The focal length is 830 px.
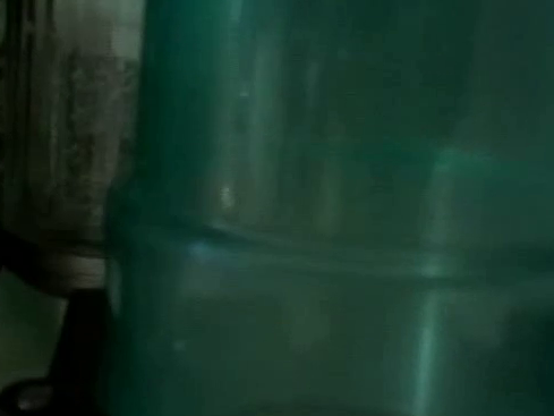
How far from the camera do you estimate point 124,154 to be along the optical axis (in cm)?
20.4

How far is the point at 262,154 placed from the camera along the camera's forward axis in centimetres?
13.6

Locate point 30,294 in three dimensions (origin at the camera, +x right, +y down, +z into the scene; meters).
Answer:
(-0.069, 0.024, 0.226)

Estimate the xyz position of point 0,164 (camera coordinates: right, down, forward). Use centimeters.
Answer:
(-6.7, -1.0, 19.5)

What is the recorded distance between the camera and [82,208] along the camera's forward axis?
0.207 m

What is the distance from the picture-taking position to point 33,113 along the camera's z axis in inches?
7.96

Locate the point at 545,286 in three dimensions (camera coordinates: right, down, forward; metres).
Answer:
(0.041, 0.012, 0.136)

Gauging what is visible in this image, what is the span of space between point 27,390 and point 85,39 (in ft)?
0.357

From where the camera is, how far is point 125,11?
0.195m

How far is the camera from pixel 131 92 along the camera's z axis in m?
0.200

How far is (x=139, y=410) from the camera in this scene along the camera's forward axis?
14.0cm

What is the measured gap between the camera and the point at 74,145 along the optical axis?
20.3 cm

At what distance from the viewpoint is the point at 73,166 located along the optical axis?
204 mm
